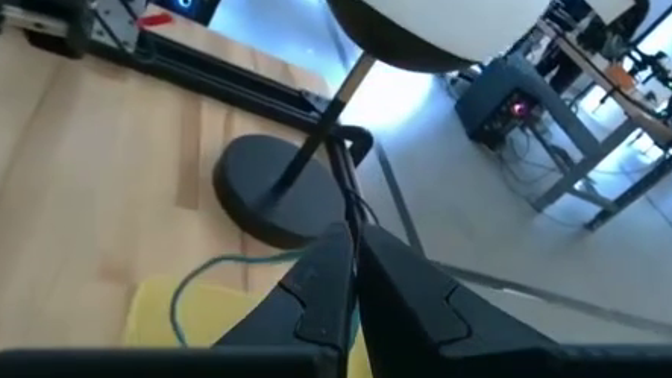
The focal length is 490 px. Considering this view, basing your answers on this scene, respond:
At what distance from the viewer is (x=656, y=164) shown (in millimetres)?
3491

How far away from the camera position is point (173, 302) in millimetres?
343

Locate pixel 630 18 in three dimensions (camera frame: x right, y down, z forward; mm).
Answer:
(2063, -1194, 3475)

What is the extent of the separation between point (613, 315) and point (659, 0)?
2641mm

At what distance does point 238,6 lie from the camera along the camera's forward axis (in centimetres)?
295.5

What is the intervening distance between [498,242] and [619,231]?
5.718ft

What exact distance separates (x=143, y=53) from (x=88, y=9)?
32.4cm

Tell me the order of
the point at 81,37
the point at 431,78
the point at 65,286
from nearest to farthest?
the point at 81,37 < the point at 65,286 < the point at 431,78

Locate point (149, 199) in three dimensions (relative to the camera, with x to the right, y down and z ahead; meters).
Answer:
(-0.176, 0.010, 0.459)

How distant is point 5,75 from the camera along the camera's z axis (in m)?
0.463

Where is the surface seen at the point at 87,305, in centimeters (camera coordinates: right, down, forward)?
(-18.3, 8.6, 35.9)

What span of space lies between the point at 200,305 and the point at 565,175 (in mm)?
3407

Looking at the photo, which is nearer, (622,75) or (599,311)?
(599,311)

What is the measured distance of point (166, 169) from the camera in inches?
19.60

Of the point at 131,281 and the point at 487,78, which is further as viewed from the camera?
the point at 487,78

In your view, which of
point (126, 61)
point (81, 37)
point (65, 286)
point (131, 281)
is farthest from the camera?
point (126, 61)

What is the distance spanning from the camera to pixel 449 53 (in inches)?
14.78

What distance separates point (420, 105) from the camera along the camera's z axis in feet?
11.530

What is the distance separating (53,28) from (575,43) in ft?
12.941

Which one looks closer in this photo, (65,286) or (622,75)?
(65,286)

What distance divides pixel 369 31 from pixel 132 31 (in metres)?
0.339

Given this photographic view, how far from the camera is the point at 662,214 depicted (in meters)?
4.184

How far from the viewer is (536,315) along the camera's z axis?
2368 mm
